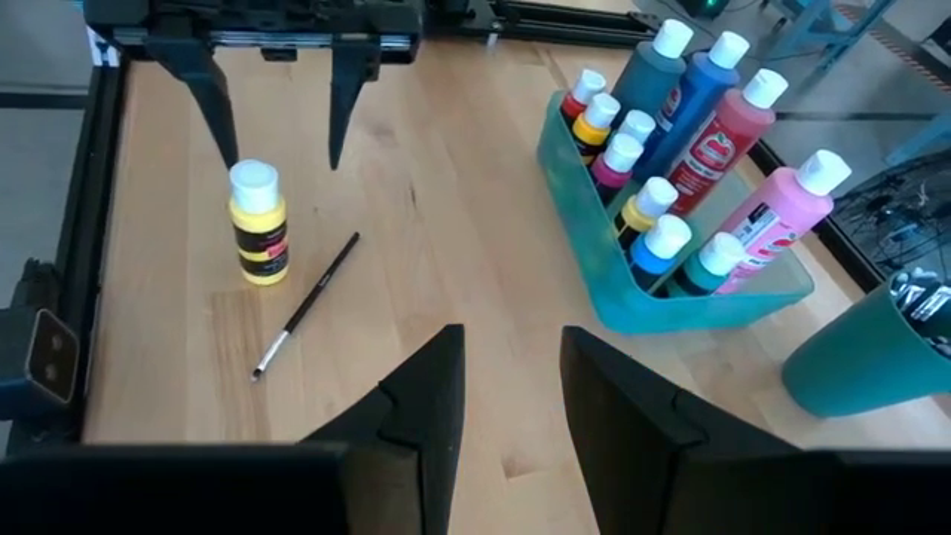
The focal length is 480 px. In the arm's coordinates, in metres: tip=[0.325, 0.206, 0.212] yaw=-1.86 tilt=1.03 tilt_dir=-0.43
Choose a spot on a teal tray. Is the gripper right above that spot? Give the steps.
Teal tray: at (632, 311)
Spot straight below the gripper: (407, 523)
Error right in the picture ≈ 0.163 m
Error up in the picture ≈ 0.152 m
Picture right, in the arm's axes = (cos(yaw), sin(yaw)) = (cos(-1.86), sin(-1.86)) = (-0.285, -0.958)
Picture up, in the arm's axes = (-sin(yaw), cos(yaw)) = (0.958, -0.285)
Move = error right × picture right + error up × picture up = 0.163 × (-0.285, -0.958) + 0.152 × (0.958, -0.285) = (0.099, -0.199) m
Goal = tip + move = (0.325, 0.206) + (0.099, -0.199) = (0.424, 0.007) m
Distance to move = √(0.099² + (-0.199)²) = 0.222 m
Lined up (within 0.02 m)? 0.222 ≥ 0.02, so no
